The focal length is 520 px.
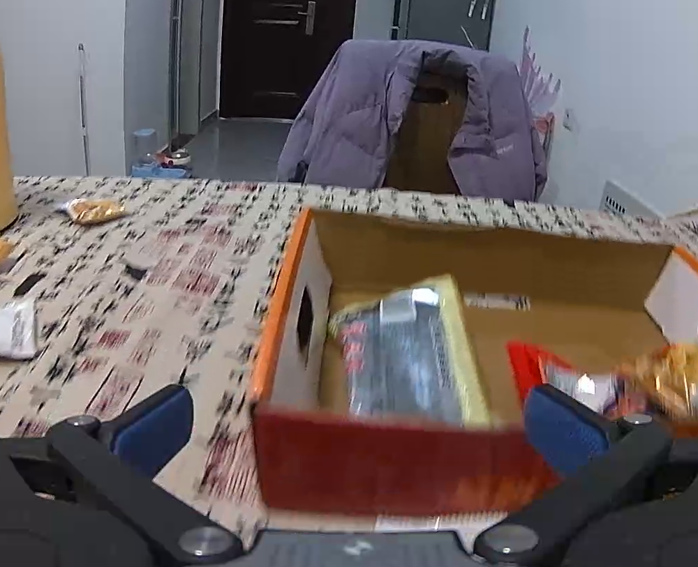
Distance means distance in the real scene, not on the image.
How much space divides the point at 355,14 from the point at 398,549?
474.7 cm

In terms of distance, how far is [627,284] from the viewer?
41.1 centimetres

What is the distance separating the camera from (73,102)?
2.346m

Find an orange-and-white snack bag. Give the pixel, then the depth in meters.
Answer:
[672, 369], 0.247 meters

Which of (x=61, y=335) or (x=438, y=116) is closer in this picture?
(x=61, y=335)

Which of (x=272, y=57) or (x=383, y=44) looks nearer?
(x=383, y=44)

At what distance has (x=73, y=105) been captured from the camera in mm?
2355

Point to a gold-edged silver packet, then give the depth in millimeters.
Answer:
(407, 355), 283 millimeters

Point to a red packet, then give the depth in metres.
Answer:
[539, 362], 0.289 metres

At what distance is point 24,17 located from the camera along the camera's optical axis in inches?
82.26

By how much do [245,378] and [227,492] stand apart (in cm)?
9.0

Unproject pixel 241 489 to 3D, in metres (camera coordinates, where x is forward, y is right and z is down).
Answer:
(0.238, -0.053, 0.101)

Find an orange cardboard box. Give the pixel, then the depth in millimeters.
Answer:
(295, 250), 315 millimeters

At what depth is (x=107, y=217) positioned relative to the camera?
0.506 meters

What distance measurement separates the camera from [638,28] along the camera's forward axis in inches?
49.43

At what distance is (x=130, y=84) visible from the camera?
96.20 inches

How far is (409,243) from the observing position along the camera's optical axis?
401mm

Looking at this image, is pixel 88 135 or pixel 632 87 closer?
pixel 632 87

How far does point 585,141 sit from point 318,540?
187.8 centimetres

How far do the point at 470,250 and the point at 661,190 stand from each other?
1123 millimetres

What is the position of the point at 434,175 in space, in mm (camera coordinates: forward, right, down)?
(1186, 198, -251)
